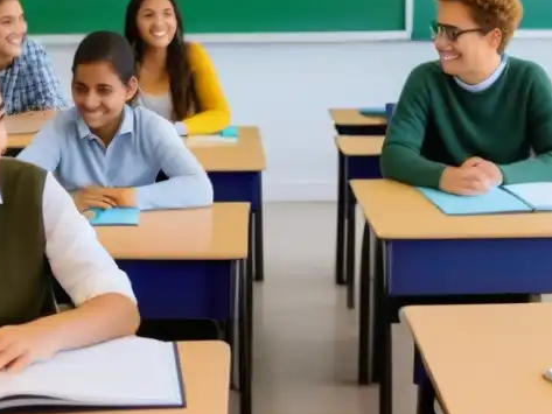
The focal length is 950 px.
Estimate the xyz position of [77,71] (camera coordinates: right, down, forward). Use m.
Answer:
(-0.51, -0.35, 2.43)

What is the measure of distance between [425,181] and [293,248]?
1.91 meters

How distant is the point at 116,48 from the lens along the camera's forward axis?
2387 millimetres

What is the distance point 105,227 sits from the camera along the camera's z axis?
2145mm

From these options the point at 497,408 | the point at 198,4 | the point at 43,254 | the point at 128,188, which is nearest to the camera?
the point at 497,408

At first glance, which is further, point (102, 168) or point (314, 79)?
point (314, 79)

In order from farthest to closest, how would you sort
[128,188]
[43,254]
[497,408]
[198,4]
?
[198,4] > [128,188] > [43,254] > [497,408]

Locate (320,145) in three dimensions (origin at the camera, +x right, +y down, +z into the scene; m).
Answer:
(0.24, -0.34, 5.27)

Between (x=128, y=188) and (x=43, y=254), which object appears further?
(x=128, y=188)

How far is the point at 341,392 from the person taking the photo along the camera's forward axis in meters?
2.86

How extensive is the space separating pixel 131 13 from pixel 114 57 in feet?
4.76

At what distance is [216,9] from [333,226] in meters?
1.33

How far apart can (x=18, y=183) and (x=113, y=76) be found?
33.7 inches

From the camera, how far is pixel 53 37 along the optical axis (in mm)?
4992

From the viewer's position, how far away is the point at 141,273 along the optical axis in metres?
2.02

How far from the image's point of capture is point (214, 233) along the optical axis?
6.96 ft

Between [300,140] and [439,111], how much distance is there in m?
2.57

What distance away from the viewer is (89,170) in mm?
2533

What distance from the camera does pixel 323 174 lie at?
5334 millimetres

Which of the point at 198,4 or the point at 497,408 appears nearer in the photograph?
the point at 497,408

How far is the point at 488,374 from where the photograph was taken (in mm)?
1398

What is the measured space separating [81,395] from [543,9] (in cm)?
435

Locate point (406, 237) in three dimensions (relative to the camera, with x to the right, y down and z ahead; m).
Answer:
(0.28, 0.06, 2.09)
